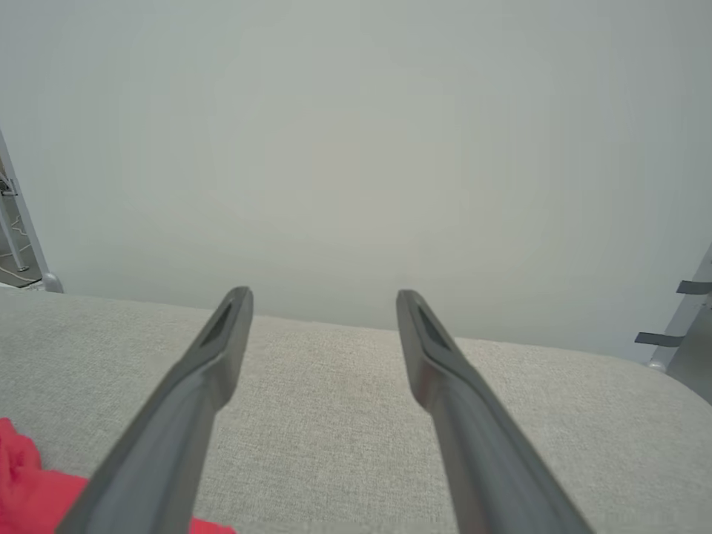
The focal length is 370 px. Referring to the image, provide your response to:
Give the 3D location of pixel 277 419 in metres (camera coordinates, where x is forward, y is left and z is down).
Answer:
(0.298, 0.065, 0.127)

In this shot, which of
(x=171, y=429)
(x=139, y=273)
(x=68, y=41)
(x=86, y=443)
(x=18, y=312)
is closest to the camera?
(x=171, y=429)

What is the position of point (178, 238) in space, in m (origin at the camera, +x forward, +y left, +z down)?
(0.650, 0.333, -0.054)

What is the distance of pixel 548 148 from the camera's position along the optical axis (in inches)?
20.13

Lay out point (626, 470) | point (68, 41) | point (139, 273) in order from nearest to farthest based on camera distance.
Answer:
1. point (626, 470)
2. point (68, 41)
3. point (139, 273)

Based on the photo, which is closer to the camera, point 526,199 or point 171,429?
point 171,429

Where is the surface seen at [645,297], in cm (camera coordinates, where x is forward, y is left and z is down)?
(58.2, -42.5, 4.5)

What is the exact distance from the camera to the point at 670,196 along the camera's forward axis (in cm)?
51.9

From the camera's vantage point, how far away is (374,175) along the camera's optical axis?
553mm

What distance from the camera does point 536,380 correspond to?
15.21 inches

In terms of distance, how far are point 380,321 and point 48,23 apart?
743mm

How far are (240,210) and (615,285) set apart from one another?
59.2 cm

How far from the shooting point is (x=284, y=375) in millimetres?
350

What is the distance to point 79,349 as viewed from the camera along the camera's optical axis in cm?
35.2

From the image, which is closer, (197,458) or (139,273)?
(197,458)

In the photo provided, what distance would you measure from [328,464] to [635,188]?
52.7 centimetres

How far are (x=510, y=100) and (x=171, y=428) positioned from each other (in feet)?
1.787

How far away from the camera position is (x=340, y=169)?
55.5 centimetres

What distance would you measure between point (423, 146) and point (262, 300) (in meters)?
0.387

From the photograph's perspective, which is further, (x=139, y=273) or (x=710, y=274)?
(x=139, y=273)

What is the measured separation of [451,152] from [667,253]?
13.10 inches

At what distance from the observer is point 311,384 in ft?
1.122

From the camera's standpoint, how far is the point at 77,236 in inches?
27.02
